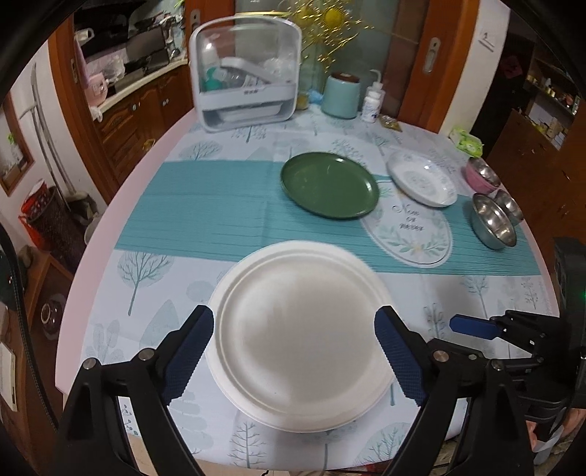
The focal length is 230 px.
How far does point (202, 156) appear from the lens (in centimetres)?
42.3

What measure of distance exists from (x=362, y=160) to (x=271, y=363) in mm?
432

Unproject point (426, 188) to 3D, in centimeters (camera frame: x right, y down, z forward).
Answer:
(29.7, -13.1, 42.0)

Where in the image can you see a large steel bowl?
[493,220]

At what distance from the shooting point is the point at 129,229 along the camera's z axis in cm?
30.6

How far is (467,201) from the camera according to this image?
1.413 feet

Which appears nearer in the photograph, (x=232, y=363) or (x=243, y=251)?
(x=232, y=363)

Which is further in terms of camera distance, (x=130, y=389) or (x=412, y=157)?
(x=412, y=157)

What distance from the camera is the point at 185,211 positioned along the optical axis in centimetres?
33.5

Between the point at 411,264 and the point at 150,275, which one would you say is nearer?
the point at 150,275

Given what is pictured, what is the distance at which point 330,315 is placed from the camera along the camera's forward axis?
25.9 cm

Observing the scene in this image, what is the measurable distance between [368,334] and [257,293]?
144 mm

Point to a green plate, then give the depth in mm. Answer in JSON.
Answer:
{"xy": [330, 185], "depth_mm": 388}

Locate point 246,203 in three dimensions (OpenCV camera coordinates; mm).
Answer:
(-73, -73, 353)

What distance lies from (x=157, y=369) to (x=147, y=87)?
1.86 metres

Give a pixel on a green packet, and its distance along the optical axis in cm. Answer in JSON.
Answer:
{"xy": [467, 141], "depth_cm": 59.8}

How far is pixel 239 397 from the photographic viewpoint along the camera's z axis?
181 millimetres

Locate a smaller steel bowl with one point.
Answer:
[509, 203]

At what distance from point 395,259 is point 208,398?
0.31 metres

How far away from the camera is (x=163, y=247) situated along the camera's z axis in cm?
29.4

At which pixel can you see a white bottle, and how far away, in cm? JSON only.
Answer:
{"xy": [374, 104], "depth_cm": 54.5}

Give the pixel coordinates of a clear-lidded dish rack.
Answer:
(245, 73)

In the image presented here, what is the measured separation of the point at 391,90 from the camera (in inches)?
23.76
